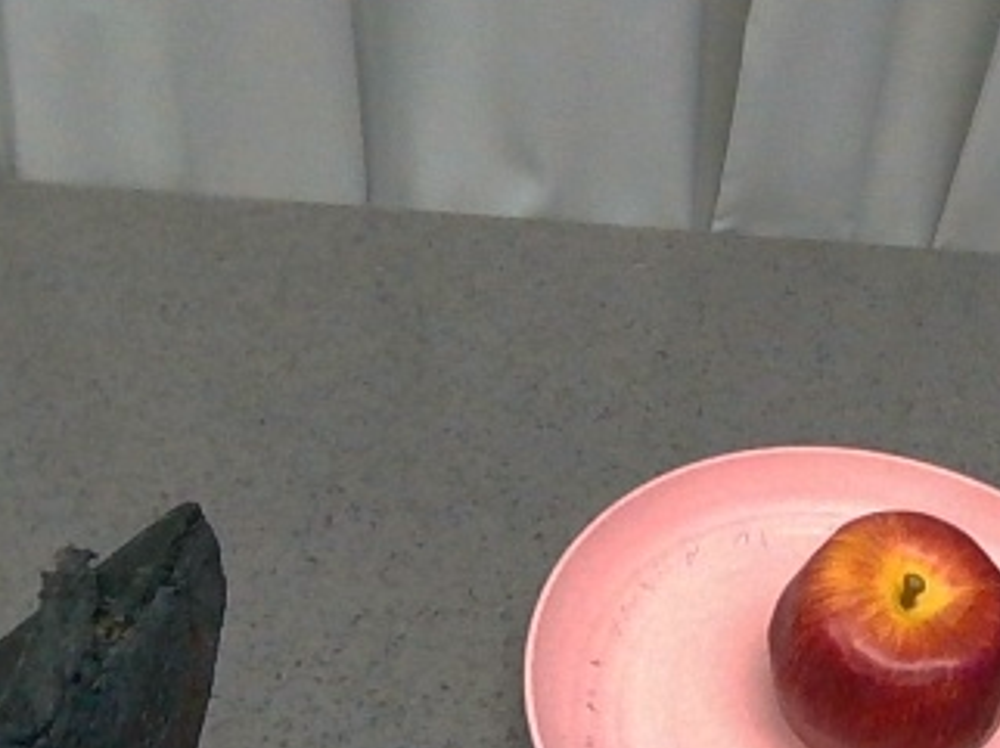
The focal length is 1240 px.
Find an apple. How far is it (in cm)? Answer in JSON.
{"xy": [899, 619], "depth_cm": 37.4}
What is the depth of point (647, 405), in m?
0.577
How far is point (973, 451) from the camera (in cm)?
56.3
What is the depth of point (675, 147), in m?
0.687
